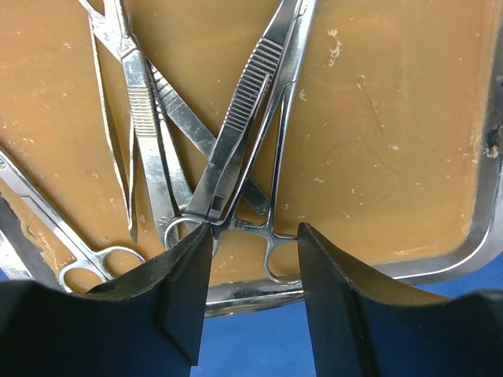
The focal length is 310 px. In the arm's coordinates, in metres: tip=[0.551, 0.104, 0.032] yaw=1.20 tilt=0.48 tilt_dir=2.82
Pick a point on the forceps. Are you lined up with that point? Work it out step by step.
Forceps: pixel (271, 236)
Spot straight below the gripper: (255, 222)
Error right in the image: about 0.008 m
Error up in the image: about -0.008 m
Image right, in the arm's axes = (cos(yaw), sin(yaw)) = (cos(1.20), sin(1.20)) = (0.362, 0.932)
Image up, in the arm's axes = (-sin(yaw), cos(yaw)) = (-0.932, 0.362)
Move = error right * image right + error up * image up = 0.008 * (0.362, 0.932) + (-0.008) * (-0.932, 0.362) = (0.010, 0.005) m
Goal = tip + move = (0.551, 0.104) + (0.010, 0.005) = (0.561, 0.109) m
Length of the move = sqrt(0.010^2 + 0.005^2) = 0.011 m
Lined up (within 0.02 m)? 0.011 < 0.02, so yes
